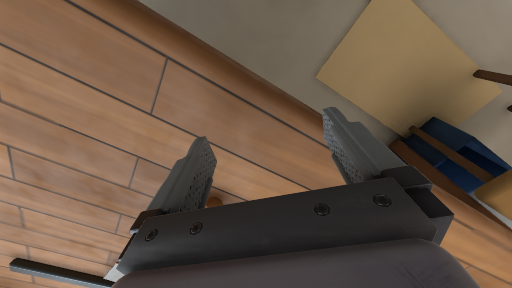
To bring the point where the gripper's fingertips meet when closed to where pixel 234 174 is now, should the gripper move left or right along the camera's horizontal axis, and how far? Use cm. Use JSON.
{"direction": "left", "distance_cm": 3.3}

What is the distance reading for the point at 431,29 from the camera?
73.0 centimetres

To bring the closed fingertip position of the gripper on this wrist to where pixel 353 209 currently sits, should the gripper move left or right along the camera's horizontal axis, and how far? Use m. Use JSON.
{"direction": "right", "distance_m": 0.022}

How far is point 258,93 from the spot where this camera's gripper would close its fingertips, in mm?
45

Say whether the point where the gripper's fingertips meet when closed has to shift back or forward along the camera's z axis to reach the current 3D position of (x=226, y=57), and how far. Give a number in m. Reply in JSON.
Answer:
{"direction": "forward", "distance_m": 0.022}

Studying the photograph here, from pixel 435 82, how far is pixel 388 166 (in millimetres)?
1121

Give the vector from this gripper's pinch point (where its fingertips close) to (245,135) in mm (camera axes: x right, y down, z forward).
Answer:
(-19, -3, 38)

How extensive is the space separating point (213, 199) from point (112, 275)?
0.999 feet

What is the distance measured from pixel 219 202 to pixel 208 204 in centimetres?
1.7

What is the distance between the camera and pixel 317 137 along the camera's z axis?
0.19 metres

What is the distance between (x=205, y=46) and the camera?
0.16 m

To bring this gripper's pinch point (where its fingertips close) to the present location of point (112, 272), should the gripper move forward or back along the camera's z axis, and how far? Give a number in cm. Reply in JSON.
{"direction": "forward", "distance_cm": 18.9}

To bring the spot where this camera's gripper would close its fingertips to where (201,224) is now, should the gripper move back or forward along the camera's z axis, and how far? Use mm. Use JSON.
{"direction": "back", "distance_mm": 88}

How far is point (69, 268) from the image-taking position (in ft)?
1.18

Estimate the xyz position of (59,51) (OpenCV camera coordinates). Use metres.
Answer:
(-0.163, -0.077, 0.152)

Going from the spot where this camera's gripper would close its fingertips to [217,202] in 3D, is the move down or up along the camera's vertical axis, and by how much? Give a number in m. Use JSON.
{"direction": "down", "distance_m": 0.081}

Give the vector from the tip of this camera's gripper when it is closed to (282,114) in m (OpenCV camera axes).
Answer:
(0.018, -0.023, 0.025)

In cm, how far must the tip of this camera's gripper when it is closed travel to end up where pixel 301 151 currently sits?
6.6

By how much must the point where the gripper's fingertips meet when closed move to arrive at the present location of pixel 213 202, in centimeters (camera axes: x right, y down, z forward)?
(-6.2, 8.0, 8.0)

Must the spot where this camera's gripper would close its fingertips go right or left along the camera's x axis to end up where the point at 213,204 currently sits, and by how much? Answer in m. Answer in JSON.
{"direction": "left", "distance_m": 0.061}
